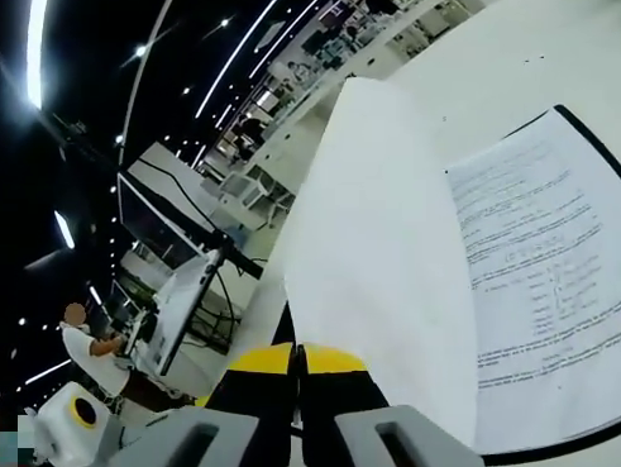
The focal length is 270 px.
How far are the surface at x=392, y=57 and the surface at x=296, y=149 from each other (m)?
approximately 1.30 m
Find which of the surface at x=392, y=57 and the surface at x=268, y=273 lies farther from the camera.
the surface at x=392, y=57
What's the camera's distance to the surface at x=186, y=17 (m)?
approximately 2.47 m
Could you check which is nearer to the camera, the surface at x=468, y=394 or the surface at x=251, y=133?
the surface at x=468, y=394
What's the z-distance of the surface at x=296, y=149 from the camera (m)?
approximately 2.56 m
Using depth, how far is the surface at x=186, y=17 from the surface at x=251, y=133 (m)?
approximately 2.41 m
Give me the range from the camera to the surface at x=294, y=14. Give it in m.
approximately 4.73 m
